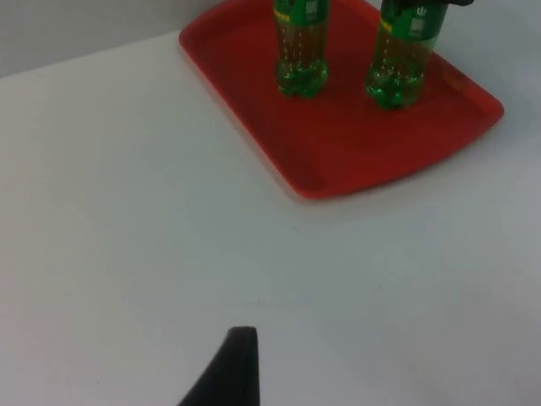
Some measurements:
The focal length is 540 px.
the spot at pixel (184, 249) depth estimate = 50.0 cm
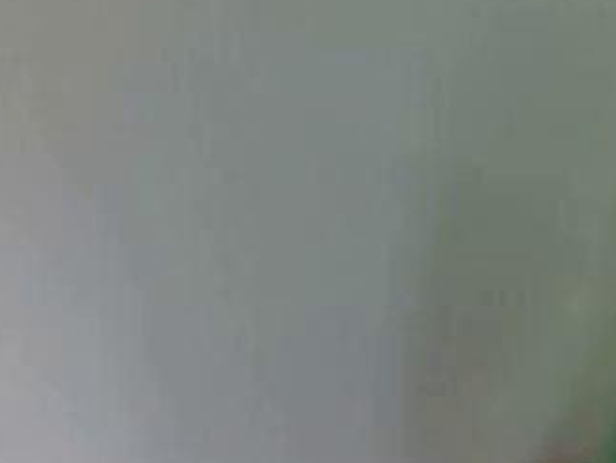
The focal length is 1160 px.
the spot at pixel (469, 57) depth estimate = 10.5 cm
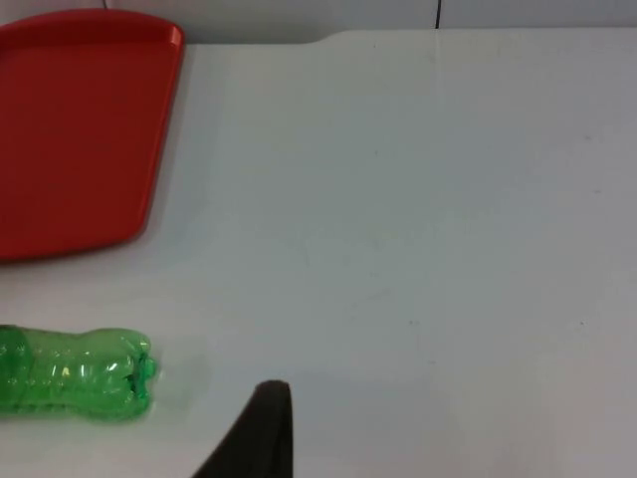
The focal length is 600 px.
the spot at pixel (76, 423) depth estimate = 41.9 cm
